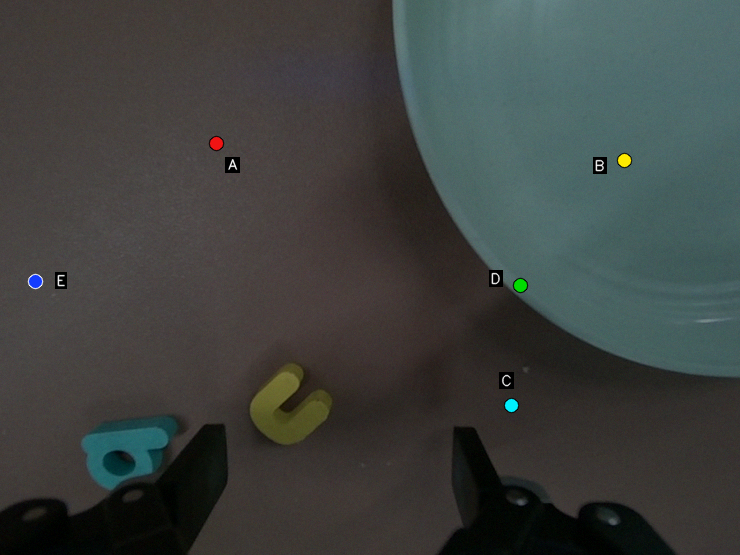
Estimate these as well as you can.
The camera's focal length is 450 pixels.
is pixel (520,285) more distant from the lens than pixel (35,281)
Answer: No
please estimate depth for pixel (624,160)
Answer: 13.7 cm
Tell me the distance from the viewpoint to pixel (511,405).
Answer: 15.9 cm
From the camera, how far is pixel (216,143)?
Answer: 14.3 cm
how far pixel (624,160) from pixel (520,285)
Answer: 5.6 cm
